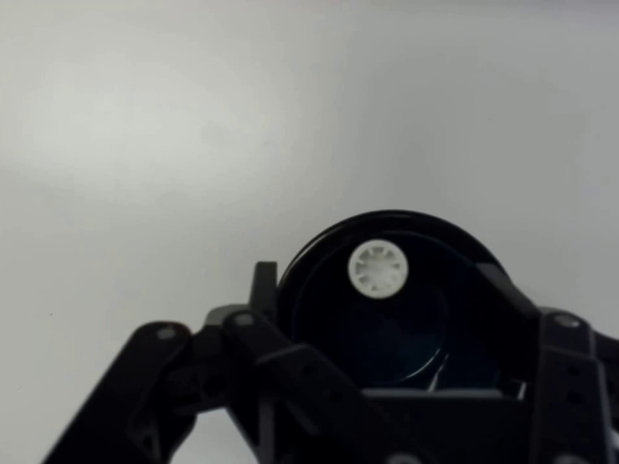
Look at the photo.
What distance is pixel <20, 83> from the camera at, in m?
Somewhere near 0.294 metres.
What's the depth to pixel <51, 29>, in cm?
29.6 centimetres from the camera.
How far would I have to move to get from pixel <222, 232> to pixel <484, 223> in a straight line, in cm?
I get 15.4 centimetres.
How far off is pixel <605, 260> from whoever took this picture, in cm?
The camera is 27.6 centimetres from pixel <605, 260>.
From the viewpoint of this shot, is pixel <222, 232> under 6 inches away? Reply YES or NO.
NO
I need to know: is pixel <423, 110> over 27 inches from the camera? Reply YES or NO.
NO
